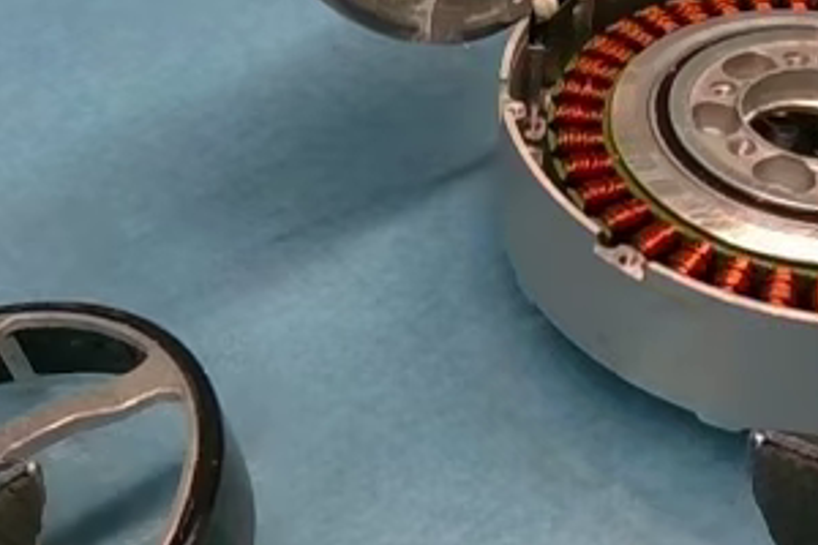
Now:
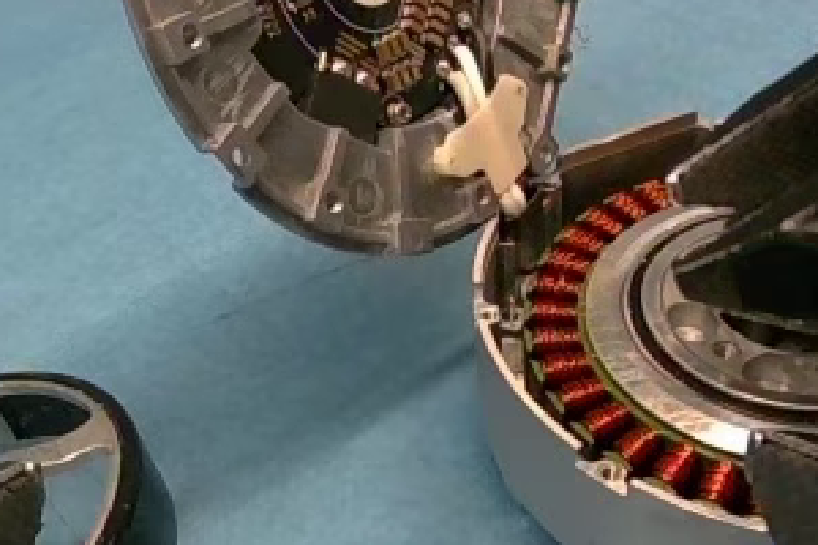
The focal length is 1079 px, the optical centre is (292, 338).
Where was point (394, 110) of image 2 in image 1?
out of view
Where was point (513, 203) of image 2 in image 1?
[546, 5]
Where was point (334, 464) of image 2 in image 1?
[345, 255]
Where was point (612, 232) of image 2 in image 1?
[642, 43]
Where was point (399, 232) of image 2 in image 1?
[431, 19]
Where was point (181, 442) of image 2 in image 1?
[194, 225]
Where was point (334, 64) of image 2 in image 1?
out of view
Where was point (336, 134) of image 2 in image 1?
out of view
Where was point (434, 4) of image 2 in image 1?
out of view
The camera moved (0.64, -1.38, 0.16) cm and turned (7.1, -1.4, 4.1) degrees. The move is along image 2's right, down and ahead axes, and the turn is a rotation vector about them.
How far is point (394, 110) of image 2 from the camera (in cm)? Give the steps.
Match in image 1: out of view, so can't triangulate
Depth by eye ≈ 16.7 cm
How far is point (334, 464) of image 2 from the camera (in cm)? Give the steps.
Match in image 1: (345, 255)
Lens distortion: small
Corrected for the turn = (345, 255) rotated by (-7.1, 1.4, -4.1) degrees = (370, 384)
Parallax in y = 384 − 464 = -80 px
Pixels from centre = 384 − 338 = 46 px
Depth = (focal length × move down − pixels from centre × move ahead) / parallax = (1079 × (-1.38) − 46 × 0.16) / (-80) = (-1489.02 − 7.36) / (-80) = -1496.38 / (-80) = 18.7 cm
